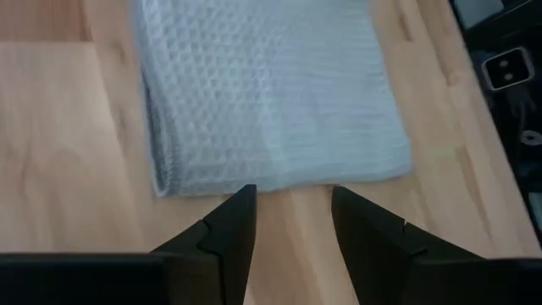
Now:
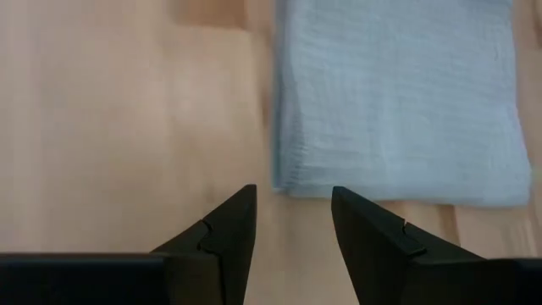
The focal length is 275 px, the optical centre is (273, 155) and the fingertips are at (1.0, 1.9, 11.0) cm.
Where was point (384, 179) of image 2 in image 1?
[269, 170]
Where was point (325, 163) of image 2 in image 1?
[209, 162]
